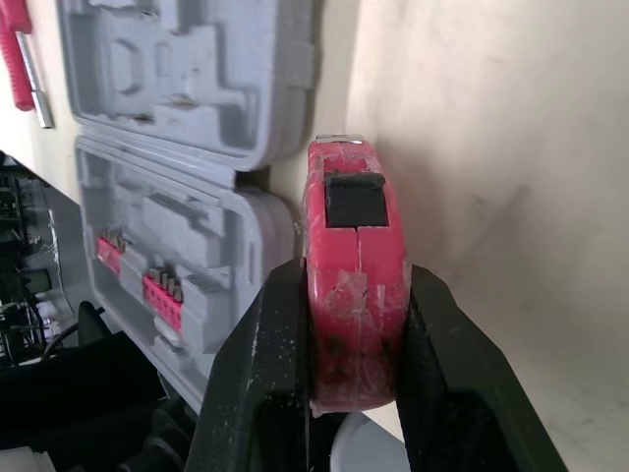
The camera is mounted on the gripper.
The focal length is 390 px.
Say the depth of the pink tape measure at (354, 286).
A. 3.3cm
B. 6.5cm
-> B
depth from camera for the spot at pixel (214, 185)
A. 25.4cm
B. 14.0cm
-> B
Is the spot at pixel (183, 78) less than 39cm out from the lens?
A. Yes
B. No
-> A
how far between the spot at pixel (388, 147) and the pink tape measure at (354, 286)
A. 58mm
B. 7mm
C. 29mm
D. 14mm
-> A
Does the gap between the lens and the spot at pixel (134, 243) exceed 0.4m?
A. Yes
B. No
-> B
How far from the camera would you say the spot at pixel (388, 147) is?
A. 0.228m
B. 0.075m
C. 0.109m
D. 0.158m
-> C
